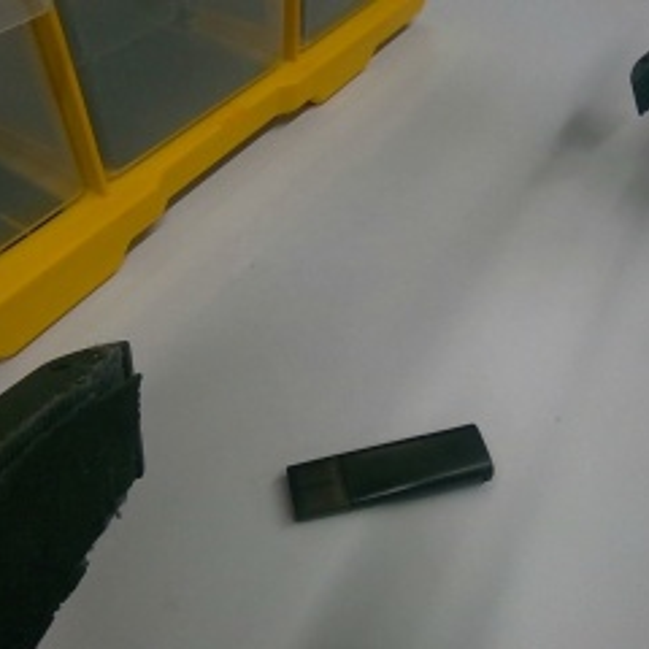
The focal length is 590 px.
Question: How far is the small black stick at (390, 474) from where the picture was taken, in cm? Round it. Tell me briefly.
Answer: The camera sees the small black stick at (390, 474) at a depth of 17 centimetres.

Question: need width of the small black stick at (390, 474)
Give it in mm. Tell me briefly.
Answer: The small black stick at (390, 474) measures 17 millimetres across.

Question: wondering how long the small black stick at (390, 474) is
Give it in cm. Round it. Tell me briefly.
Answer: Along its longest axis, the small black stick at (390, 474) measures 6 centimetres.

